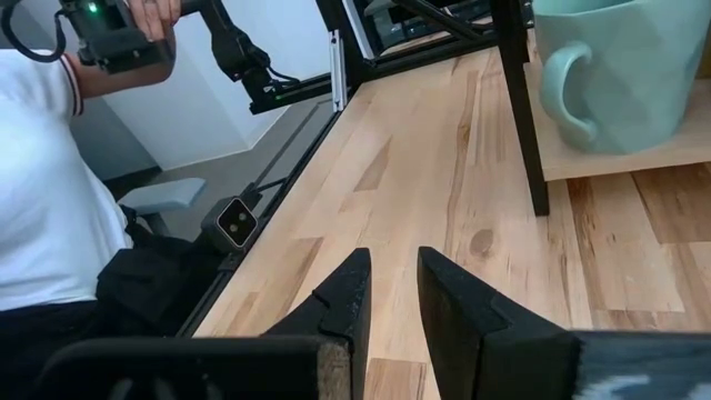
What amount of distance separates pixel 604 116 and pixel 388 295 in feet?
0.62

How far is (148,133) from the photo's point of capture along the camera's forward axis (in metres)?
3.19

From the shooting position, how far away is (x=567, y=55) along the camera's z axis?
0.19m

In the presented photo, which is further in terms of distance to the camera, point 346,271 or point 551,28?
point 551,28

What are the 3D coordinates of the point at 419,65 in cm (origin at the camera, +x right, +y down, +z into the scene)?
(10.4, -24.8, 65.6)

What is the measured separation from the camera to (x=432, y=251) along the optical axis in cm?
10.4

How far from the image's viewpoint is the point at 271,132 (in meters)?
3.19

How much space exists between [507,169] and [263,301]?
10.15 inches

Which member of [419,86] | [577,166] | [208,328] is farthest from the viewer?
[419,86]

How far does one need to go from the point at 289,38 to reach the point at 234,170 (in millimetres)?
1122

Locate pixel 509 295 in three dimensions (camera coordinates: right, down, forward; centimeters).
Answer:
(9.9, 6.2, 24.2)

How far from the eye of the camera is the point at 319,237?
372 mm

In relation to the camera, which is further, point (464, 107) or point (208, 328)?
point (464, 107)

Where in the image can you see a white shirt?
[46, 190]

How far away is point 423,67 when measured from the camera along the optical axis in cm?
64.7

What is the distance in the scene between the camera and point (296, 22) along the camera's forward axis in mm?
2758

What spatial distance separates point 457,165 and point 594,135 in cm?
16.2

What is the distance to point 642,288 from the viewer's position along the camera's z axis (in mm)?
212
